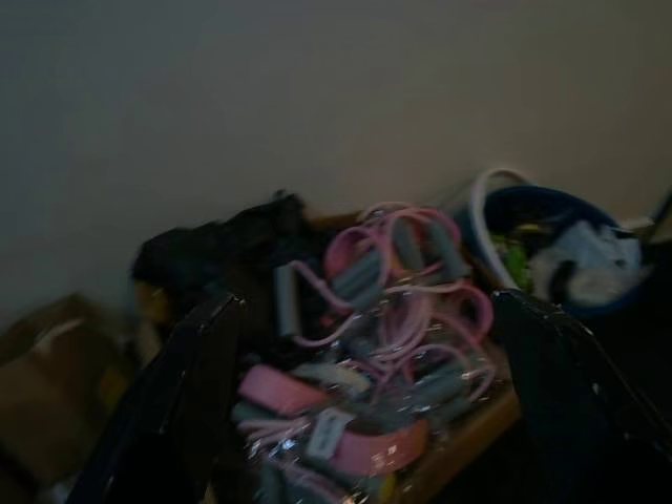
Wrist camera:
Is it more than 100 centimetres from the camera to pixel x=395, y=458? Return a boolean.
False
